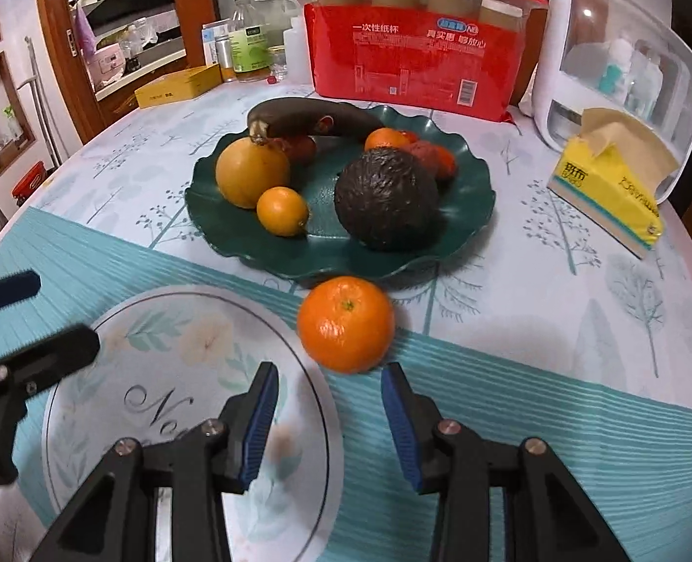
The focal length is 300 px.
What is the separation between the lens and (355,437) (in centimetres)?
12.6

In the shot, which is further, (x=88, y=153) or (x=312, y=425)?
(x=88, y=153)

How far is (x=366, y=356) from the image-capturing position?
127 millimetres

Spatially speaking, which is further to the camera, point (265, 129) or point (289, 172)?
point (289, 172)

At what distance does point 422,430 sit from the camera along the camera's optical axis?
7.7cm

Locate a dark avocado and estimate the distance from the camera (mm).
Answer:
(385,198), 151 mm

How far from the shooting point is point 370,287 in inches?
5.35

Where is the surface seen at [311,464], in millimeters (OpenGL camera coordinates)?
(-15, -83, -118)

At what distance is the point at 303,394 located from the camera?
138 millimetres

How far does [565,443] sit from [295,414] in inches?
5.92

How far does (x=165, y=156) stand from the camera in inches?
11.55

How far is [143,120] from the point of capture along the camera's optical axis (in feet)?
1.329

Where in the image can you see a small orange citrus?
(282,211)

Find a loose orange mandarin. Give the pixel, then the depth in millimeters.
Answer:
[345, 322], 125 millimeters

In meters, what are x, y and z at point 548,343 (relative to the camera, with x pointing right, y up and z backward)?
(0.126, -0.037, -0.153)

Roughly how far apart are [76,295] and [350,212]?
227 millimetres

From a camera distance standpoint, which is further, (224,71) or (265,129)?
(224,71)

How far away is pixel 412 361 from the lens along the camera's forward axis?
5.88 inches

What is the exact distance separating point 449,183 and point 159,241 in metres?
0.237

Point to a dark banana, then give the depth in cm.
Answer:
(313, 117), 22.2 cm

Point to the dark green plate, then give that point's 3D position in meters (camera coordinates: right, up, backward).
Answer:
(466, 228), at (0.077, 0.034, -0.179)

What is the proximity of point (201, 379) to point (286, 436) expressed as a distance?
56mm

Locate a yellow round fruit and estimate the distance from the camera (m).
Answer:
[251,177], 0.186 m
